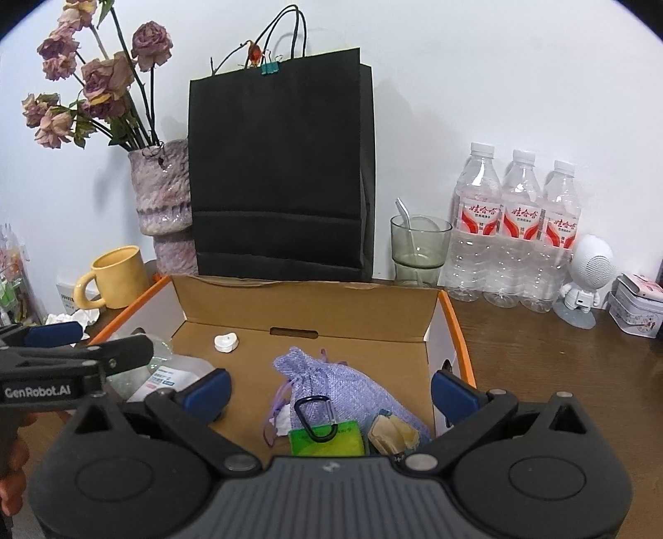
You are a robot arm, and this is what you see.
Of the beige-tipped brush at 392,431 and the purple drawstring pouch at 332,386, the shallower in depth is the beige-tipped brush.
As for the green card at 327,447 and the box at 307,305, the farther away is the box.
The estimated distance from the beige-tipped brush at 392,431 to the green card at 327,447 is 5 cm.
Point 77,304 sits 36 cm from the camera.
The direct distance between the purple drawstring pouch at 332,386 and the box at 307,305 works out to 13 cm.
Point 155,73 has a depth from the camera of 41 cm.
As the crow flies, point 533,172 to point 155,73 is 68 cm.
